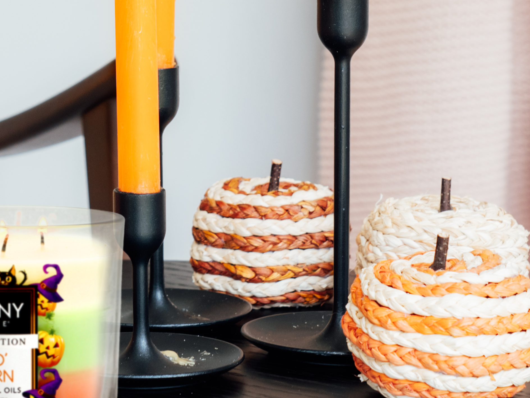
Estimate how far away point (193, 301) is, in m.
2.059
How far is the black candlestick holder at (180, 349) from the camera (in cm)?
193.2
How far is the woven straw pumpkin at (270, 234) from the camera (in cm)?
209.8
